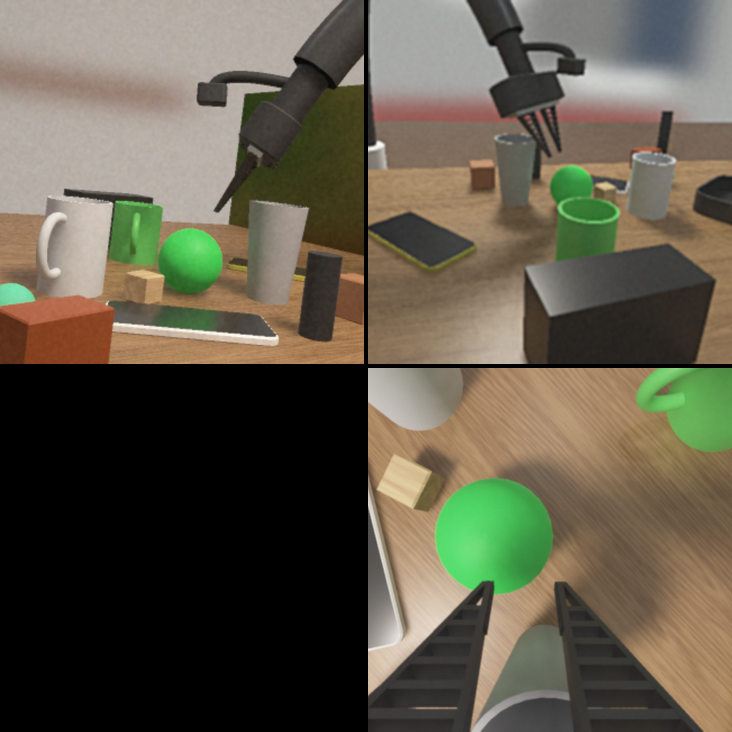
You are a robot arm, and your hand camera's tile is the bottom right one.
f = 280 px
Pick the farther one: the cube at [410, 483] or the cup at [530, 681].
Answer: cube
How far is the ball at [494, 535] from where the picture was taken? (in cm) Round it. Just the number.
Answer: 14
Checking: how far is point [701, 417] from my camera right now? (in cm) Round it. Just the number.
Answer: 19
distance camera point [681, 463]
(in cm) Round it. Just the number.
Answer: 22
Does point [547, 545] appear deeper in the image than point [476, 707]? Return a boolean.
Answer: false
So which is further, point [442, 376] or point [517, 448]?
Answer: point [517, 448]
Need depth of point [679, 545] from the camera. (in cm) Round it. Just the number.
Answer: 22
